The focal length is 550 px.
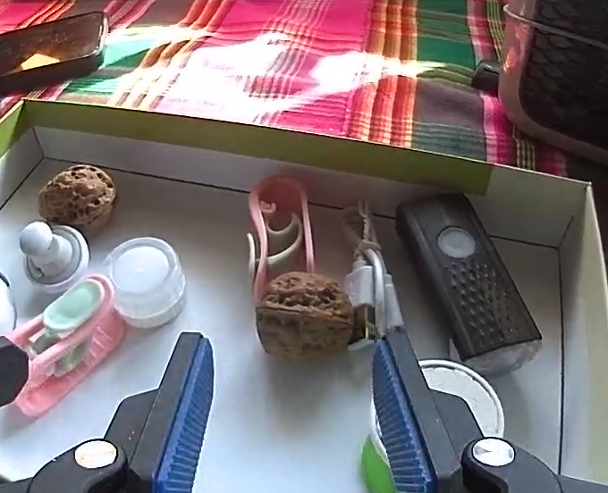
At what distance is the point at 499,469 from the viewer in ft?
0.25

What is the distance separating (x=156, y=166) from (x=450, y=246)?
126 mm

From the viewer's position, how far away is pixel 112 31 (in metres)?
0.33

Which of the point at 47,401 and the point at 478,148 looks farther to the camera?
the point at 478,148

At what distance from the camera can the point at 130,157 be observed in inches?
8.91

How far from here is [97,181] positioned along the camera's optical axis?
0.20m

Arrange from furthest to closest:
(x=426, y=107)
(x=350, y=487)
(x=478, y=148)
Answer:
(x=426, y=107) > (x=478, y=148) > (x=350, y=487)

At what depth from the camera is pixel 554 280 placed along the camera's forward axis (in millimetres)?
191

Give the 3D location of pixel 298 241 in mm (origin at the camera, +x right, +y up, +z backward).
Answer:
(-2, 2, -188)

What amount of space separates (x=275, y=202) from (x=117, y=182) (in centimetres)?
7.8

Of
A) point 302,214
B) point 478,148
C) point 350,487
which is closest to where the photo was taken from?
point 350,487

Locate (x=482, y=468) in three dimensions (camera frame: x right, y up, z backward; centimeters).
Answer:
(2.8, -3.5, -7.7)

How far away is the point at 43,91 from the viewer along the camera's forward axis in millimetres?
287

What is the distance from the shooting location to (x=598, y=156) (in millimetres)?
226

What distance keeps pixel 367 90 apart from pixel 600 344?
0.18 m

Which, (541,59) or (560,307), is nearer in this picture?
(560,307)

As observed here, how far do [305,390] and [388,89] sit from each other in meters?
0.17

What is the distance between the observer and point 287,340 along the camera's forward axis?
161mm

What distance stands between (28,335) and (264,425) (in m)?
0.08

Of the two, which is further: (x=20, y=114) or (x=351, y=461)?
(x=20, y=114)

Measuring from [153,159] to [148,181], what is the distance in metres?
0.01

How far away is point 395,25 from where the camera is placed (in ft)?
1.09

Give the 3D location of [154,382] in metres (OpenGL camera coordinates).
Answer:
(-0.047, -0.044, -0.168)
